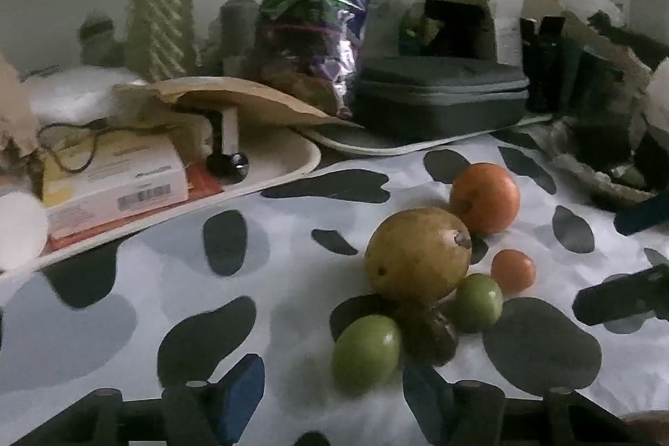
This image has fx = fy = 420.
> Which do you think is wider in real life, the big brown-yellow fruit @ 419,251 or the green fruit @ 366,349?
the big brown-yellow fruit
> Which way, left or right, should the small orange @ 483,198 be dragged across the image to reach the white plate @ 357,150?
left
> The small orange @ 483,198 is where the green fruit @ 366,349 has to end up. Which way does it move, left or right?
right
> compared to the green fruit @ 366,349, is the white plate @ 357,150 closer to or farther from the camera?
farther
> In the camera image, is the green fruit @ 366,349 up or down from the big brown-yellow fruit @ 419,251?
down
